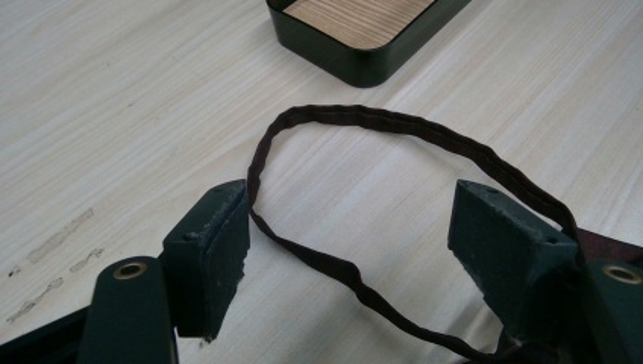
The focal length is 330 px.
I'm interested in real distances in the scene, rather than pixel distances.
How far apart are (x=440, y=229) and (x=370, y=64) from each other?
103 millimetres

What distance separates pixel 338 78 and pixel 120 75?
0.528 feet

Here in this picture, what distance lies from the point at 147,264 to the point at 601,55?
27.5 cm

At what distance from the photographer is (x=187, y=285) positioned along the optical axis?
0.226ft

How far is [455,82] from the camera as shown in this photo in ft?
0.69

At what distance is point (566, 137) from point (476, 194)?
137mm

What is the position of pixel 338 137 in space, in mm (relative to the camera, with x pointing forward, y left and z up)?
(197, -10, 27)

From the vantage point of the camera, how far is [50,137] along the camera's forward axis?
8.56 inches

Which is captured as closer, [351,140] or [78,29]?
[351,140]

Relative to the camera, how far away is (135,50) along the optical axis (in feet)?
0.82

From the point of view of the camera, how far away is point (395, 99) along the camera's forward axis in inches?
8.13

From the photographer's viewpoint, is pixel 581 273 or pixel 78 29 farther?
pixel 78 29

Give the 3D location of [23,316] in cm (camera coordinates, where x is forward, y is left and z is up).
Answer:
(16.3, 14.9, -6.7)

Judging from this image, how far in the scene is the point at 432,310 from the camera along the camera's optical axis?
0.487 ft

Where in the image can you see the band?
(364, 120)

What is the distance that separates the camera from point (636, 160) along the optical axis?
174 mm

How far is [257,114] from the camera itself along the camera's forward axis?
21.0 centimetres
